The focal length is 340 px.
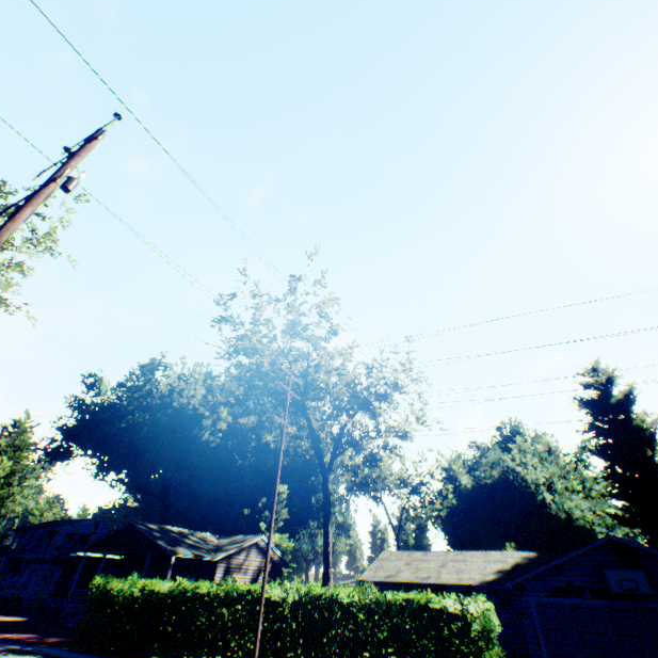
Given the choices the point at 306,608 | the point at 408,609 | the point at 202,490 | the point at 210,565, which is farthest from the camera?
the point at 202,490

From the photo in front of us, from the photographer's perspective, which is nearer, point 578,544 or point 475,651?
point 475,651

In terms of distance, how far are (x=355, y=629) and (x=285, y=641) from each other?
9.90 ft

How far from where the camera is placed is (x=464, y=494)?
51.3m

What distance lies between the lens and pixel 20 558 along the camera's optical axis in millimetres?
50683

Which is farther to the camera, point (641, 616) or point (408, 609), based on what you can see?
point (641, 616)

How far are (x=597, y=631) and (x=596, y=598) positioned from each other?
1.32 metres

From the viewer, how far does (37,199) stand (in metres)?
6.98

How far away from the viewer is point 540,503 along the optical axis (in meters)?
44.9

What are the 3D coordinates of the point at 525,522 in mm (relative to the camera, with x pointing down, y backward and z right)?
(24489, -43031, 24778)

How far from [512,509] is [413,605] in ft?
132

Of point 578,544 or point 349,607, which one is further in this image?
point 578,544

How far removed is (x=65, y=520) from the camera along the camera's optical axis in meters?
56.2

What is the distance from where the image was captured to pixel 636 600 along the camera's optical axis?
53.6 ft

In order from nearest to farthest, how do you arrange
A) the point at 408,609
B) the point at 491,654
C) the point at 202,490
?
the point at 491,654
the point at 408,609
the point at 202,490

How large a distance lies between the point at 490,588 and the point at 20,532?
223 feet

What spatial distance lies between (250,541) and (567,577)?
2519 centimetres

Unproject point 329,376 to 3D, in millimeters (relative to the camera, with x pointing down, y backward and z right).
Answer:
(4042, -28255, 0)

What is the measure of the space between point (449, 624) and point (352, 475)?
36.9 meters

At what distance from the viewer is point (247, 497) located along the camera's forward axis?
52512mm

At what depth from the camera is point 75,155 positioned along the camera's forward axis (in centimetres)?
777

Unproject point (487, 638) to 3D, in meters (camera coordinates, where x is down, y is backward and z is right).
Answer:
(10.04, -11.08, 5.14)

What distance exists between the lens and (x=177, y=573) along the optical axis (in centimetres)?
2990
